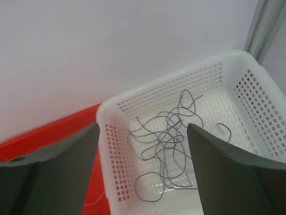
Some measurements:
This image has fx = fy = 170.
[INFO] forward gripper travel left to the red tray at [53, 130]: 18.0 centimeters
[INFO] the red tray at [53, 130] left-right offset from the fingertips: 25.3 centimeters left
